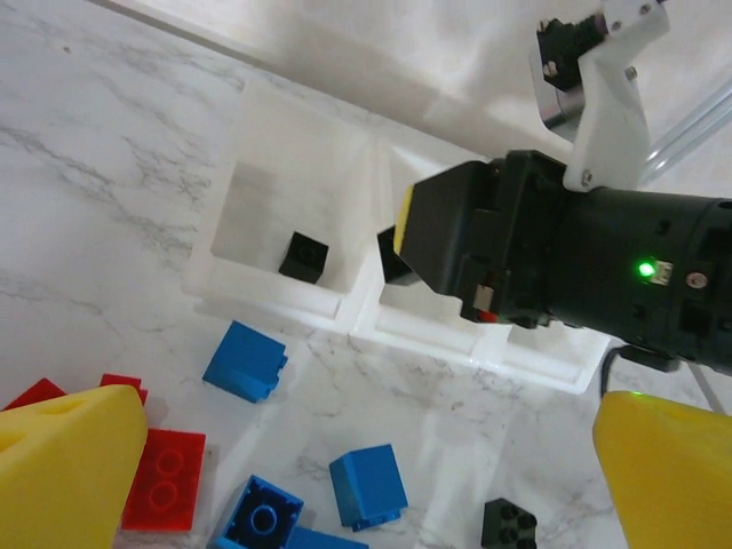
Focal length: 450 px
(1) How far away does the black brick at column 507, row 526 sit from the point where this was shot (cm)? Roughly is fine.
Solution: 31
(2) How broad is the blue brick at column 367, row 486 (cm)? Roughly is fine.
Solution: 4
